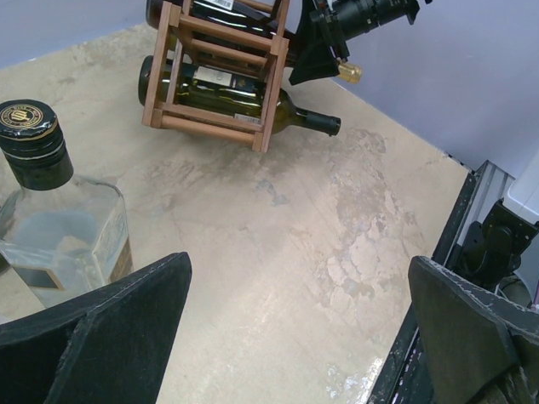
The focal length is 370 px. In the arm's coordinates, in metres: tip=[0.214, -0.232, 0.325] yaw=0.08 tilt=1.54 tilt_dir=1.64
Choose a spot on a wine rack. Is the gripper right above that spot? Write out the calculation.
Wine rack: pixel (165, 115)
Going straight down, the gripper lands: below the image
Offset right in the image: about -0.117 m
Offset up in the image: about 0.239 m
Image right, in the arm's axes = (cos(yaw), sin(yaw)) = (cos(0.08), sin(0.08)) = (0.997, 0.080)
Image up, in the arm's axes = (-sin(yaw), cos(yaw)) = (-0.080, 0.997)
Move = offset right * image right + offset up * image up = -0.117 * (0.997, 0.080) + 0.239 * (-0.080, 0.997) = (-0.136, 0.229) m
New position = tip + move = (0.214, -0.232) + (-0.136, 0.229) = (0.078, -0.003) m
Length of the move = sqrt((-0.136)^2 + 0.229^2) = 0.266 m
Lined up (within 0.02 m)? 0.266 >= 0.02, so no
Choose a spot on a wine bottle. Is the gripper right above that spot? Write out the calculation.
Wine bottle: pixel (218, 91)
Going straight down, the gripper lands: below the image
Offset right in the image: about -0.079 m
Offset up in the image: about 0.352 m
Image right, in the arm's axes = (cos(yaw), sin(yaw)) = (cos(0.08), sin(0.08)) = (0.997, 0.080)
Image up, in the arm's axes = (-sin(yaw), cos(yaw)) = (-0.080, 0.997)
Move = offset right * image right + offset up * image up = -0.079 * (0.997, 0.080) + 0.352 * (-0.080, 0.997) = (-0.107, 0.345) m
New position = tip + move = (0.214, -0.232) + (-0.107, 0.345) = (0.107, 0.113) m
Length of the move = sqrt((-0.107)^2 + 0.345^2) = 0.361 m
Lined up (within 0.02 m)? 0.361 >= 0.02, so no
